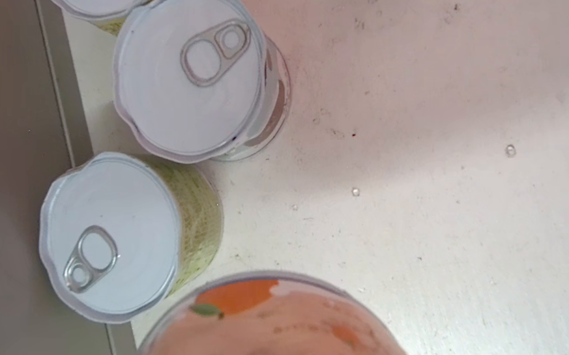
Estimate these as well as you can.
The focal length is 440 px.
In this picture, how far from the camera is point (429, 275)? Tell me briefly. Answer: About 23.6 centimetres.
what is distance of point (420, 99) to the camera
Tell me briefly. Answer: I'd estimate 23.4 centimetres.
Estimate the camera's range to point (427, 161). Tell me briefly. Answer: Maybe 23.4 centimetres.
Does point (489, 231) or point (204, 66) sit farther from the camera? Tell me briefly. Answer: Point (489, 231), it's more distant.
Along the viewing direction, how far away is point (36, 339)? Tell me briefly. Answer: Roughly 20.3 centimetres from the viewpoint.
Along the viewing direction, how far away is point (203, 245)? Tell me briefly. Answer: Estimated at 22.4 centimetres.
